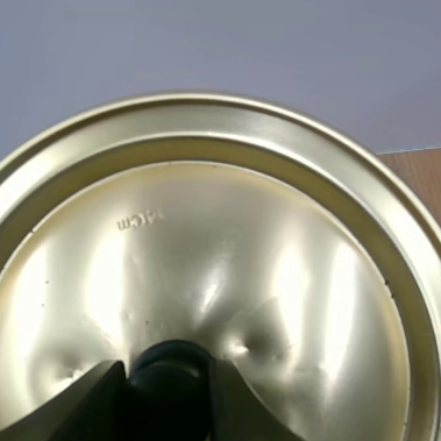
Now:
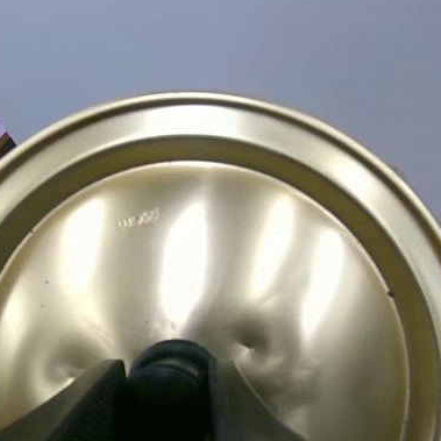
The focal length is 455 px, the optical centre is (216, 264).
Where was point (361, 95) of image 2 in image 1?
out of view
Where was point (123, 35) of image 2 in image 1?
out of view
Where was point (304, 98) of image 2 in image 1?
out of view
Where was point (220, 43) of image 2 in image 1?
out of view
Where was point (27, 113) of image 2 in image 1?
out of view
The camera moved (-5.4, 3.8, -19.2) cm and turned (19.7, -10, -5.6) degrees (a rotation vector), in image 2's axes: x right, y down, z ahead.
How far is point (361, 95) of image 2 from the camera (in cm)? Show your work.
Same point in image 1: out of view, so can't triangulate
Depth ≈ 42.0 cm
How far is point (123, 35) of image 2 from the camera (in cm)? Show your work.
Same point in image 1: out of view, so can't triangulate
Depth ≈ 42.1 cm
